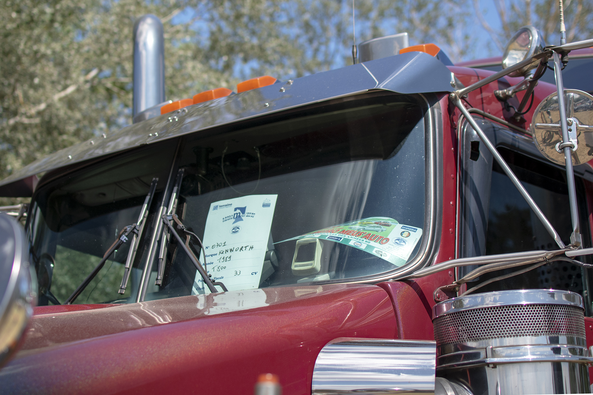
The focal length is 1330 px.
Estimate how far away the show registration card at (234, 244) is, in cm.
366.9
